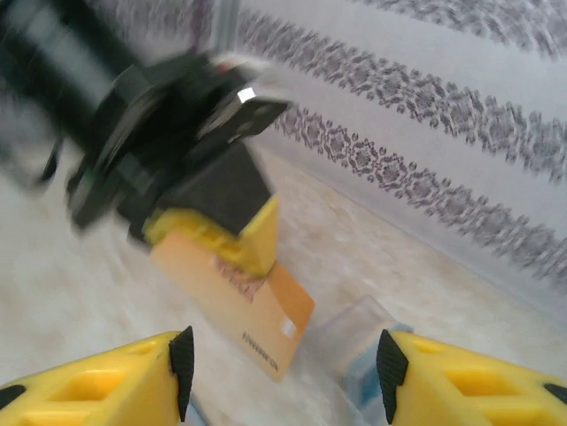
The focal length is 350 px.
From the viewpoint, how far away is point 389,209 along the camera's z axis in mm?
632

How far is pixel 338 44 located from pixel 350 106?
0.357 feet

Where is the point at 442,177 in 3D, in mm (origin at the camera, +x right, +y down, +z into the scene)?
(257, -64, 562)

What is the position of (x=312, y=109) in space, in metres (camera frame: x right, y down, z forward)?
(0.056, -0.211, 0.687)

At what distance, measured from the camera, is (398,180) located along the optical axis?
61.1 cm

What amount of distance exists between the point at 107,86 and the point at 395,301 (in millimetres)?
408

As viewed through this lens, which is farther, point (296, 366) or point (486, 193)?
point (486, 193)

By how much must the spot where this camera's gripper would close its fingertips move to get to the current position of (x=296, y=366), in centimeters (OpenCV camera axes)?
(1.2, 10.9, 24.1)

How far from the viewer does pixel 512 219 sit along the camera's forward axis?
51.4cm

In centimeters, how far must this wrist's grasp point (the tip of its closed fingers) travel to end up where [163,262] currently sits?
7.9

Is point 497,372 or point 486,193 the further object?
point 486,193

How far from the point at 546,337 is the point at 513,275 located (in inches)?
4.07

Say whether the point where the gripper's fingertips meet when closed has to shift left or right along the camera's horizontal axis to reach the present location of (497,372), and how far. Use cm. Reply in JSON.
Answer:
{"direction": "right", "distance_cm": 4.1}

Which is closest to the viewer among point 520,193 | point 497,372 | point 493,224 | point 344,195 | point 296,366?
point 497,372

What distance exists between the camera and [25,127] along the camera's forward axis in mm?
567

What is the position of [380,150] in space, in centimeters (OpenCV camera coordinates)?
(17.2, -11.8, 61.8)

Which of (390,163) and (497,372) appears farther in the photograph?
(390,163)

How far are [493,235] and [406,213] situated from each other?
0.460 feet

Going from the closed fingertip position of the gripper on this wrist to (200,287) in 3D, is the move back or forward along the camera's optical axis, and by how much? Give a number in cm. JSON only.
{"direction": "forward", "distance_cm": 6.3}

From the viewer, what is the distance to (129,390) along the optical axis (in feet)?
0.20

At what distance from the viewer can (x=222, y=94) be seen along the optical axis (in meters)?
0.15

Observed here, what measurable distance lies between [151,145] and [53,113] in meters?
0.04

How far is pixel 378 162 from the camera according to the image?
24.69 inches

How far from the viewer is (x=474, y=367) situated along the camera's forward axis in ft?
0.23

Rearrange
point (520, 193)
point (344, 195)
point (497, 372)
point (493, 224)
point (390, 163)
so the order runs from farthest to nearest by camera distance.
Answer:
point (344, 195)
point (390, 163)
point (493, 224)
point (520, 193)
point (497, 372)

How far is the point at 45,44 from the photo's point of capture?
135 mm

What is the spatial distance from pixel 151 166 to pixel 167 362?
0.09 m
